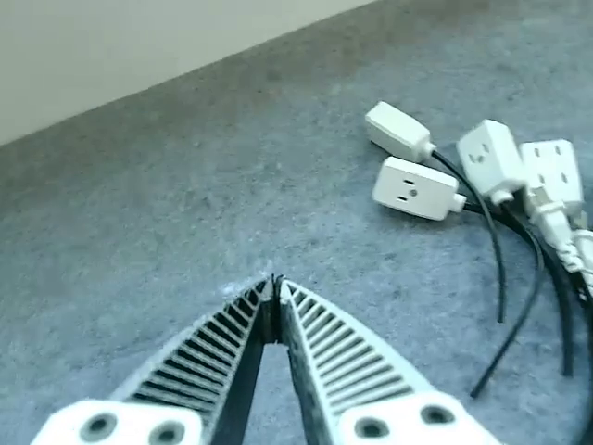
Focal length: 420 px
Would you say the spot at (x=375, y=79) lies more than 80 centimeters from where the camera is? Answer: no
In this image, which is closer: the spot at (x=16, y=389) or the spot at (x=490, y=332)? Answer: the spot at (x=490, y=332)
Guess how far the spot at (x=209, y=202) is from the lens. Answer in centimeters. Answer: 35.1 centimeters
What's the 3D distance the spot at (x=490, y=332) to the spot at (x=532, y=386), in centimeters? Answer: 3.4 centimeters
